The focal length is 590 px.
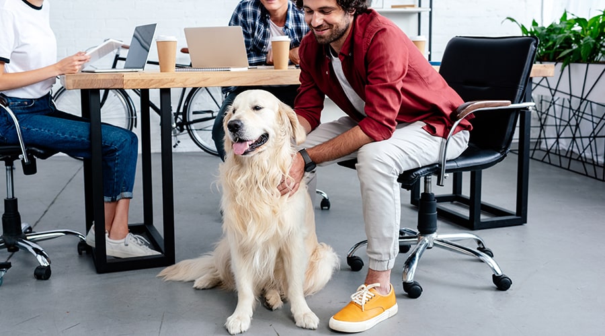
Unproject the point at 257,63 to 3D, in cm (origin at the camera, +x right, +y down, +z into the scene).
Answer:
(-24, -55, 315)

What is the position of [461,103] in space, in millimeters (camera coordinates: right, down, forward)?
(603, -244, 2254)

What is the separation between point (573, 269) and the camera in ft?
7.88

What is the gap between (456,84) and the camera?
2.73 metres

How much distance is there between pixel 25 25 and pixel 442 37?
4267mm

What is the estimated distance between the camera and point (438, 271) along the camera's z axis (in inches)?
94.3

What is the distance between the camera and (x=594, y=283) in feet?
7.34

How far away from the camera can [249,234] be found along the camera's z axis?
1899 millimetres

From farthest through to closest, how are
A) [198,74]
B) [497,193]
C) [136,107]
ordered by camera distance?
[136,107], [497,193], [198,74]

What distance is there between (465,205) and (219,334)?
6.86ft

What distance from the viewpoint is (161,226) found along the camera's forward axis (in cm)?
309

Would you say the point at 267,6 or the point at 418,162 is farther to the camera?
the point at 267,6

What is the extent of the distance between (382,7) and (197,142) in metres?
2.14

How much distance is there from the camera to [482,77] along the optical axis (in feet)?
8.56

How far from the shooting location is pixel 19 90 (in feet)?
7.70

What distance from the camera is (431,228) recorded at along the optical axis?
233cm

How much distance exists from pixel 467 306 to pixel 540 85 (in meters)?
3.03

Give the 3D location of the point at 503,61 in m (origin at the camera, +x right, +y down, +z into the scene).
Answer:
(0.85, -0.45, 2.52)

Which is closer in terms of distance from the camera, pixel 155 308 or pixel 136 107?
pixel 155 308

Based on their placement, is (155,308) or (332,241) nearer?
(155,308)

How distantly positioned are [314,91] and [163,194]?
0.75 metres

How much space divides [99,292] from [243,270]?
24.7 inches

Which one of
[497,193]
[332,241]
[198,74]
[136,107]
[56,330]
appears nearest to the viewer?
[56,330]
